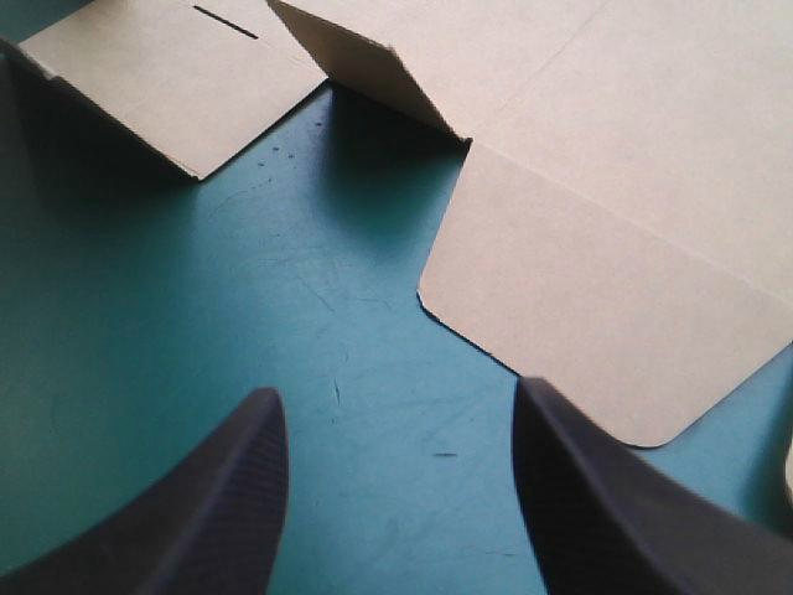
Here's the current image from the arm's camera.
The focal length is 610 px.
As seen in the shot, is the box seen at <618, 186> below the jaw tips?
No.

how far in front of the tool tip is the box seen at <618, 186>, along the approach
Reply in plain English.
The axial distance from the jaws to the box seen at <618, 186> is 21.3 centimetres.

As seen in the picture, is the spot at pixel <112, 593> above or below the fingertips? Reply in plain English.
The spot at pixel <112, 593> appears below the fingertips in the picture.

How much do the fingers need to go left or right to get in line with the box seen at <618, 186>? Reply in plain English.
In the left-right direction, the box seen at <618, 186> is displaced from the claw by 11.9 centimetres to the right.

